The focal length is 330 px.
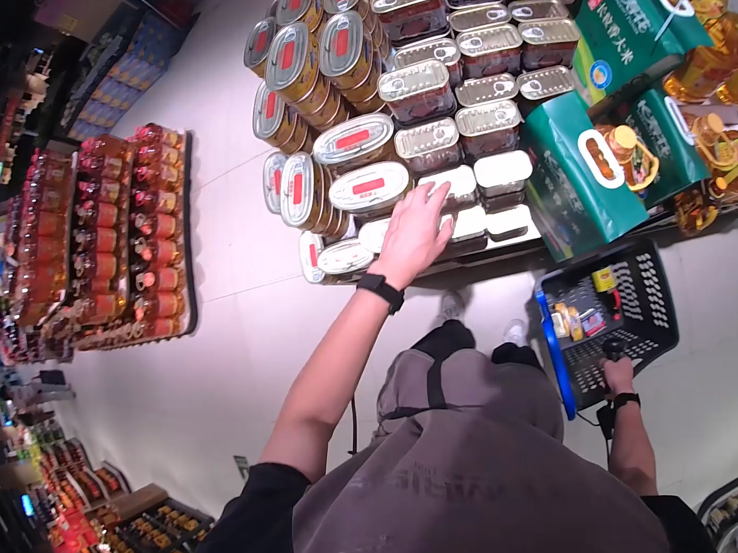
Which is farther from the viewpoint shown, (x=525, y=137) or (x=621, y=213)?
(x=525, y=137)

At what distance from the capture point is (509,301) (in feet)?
4.28

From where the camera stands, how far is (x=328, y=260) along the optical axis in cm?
75.7

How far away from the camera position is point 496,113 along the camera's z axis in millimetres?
419

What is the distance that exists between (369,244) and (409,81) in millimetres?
321

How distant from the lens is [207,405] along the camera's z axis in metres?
1.99

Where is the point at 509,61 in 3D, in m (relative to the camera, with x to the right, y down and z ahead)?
(0.205, -0.339, 0.392)

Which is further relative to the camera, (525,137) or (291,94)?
(525,137)

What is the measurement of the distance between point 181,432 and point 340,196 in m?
2.59

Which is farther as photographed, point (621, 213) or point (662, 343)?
point (662, 343)

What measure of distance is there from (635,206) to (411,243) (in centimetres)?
35.5

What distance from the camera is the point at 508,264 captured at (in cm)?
130.7

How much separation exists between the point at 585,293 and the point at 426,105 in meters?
1.14

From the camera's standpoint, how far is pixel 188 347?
6.569ft

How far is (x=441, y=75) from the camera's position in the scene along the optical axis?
0.37m

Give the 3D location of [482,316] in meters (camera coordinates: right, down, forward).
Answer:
(0.485, 0.174, 1.335)

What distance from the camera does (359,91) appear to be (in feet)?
1.45

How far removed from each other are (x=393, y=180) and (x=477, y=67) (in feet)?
0.79

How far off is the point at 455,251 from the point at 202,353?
1889mm

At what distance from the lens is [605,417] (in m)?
0.47

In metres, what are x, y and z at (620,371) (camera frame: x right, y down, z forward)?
(0.517, 0.202, 0.509)
